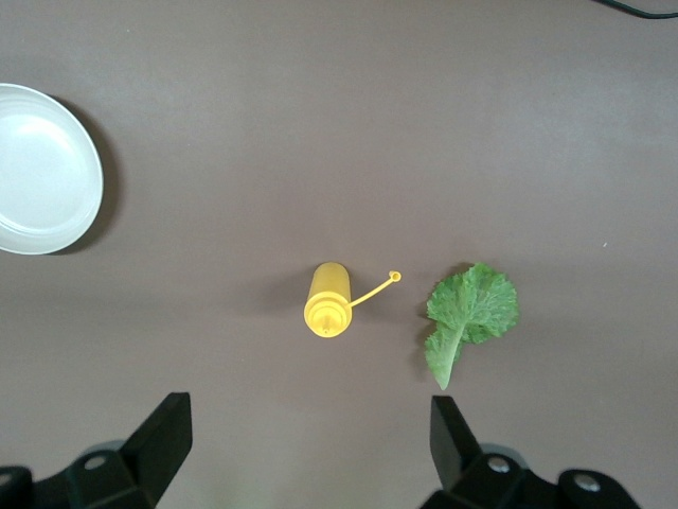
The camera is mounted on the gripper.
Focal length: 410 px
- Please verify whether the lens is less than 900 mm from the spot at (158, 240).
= Yes.
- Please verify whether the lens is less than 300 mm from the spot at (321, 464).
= No.
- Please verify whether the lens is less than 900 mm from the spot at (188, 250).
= Yes.
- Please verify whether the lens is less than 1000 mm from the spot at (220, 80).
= Yes.
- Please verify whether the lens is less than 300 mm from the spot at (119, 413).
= No.
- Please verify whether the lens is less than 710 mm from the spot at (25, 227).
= Yes.
